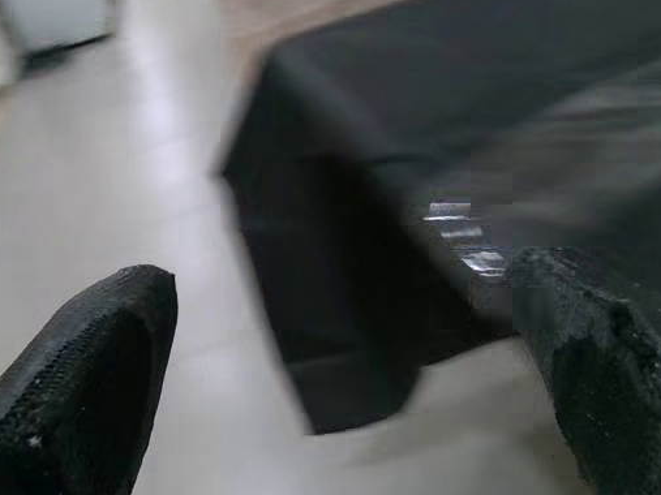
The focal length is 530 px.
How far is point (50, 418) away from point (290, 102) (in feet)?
1.080

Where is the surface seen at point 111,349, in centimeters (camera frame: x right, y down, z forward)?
(-3.1, 1.4, 7.3)

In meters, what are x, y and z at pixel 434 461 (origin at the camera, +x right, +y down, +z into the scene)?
(0.158, 0.327, 0.840)

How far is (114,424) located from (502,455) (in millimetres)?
863

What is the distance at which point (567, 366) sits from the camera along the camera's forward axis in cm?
8.5

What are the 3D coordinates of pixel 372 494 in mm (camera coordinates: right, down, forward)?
(61, 369, 820)

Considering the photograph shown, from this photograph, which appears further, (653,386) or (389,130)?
(389,130)

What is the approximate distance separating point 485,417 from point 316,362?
375 mm

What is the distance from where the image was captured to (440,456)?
2.767 ft

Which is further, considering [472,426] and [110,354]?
[472,426]

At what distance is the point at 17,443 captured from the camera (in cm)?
5.8

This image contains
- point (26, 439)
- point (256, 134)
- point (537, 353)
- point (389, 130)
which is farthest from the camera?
point (256, 134)

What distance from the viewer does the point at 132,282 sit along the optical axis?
8.8cm

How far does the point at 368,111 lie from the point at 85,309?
23.5 centimetres

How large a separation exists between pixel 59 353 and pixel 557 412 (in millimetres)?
76

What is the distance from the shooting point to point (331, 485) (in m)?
0.830

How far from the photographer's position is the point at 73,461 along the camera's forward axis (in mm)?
66

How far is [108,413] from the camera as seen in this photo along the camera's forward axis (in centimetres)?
7.3

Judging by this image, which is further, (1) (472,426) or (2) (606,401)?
(1) (472,426)

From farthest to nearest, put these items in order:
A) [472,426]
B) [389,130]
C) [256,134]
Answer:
1. [472,426]
2. [256,134]
3. [389,130]

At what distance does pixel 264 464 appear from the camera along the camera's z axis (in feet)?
2.805

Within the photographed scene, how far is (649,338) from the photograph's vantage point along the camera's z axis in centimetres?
6.9

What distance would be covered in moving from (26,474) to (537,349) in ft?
0.253
